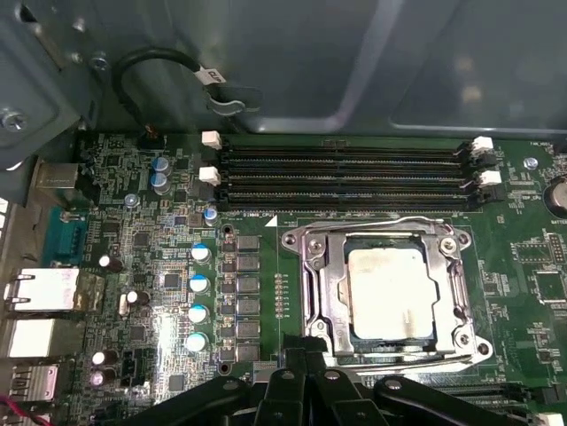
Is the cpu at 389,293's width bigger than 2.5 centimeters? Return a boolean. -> true
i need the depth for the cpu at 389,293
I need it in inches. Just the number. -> 6.7
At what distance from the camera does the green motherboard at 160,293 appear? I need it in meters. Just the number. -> 0.170
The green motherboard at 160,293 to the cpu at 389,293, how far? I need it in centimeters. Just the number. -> 11.1
